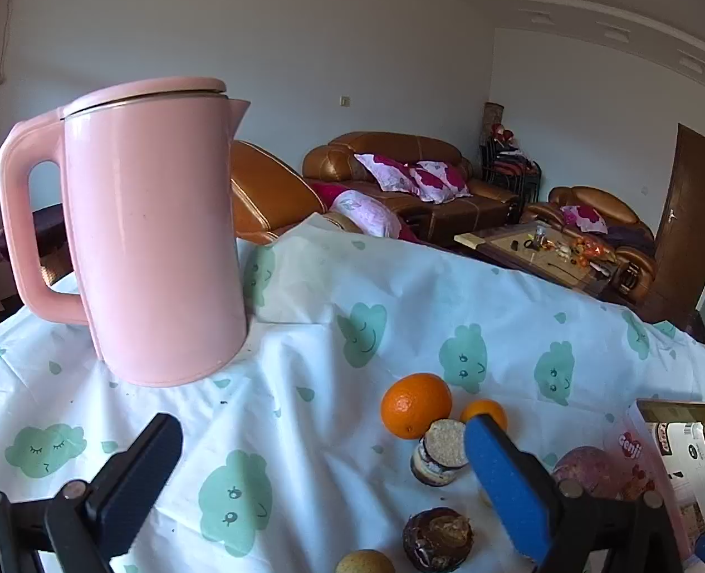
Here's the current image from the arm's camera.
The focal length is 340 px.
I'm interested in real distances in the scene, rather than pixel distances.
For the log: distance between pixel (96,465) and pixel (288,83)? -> Between pixel (96,465) and pixel (288,83), the distance is 2614 mm.
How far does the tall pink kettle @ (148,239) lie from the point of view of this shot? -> The distance between the lens and the tall pink kettle @ (148,239) is 186 mm.
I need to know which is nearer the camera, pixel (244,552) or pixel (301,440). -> Of pixel (244,552) and pixel (301,440), the one in front from the camera's view is pixel (244,552).
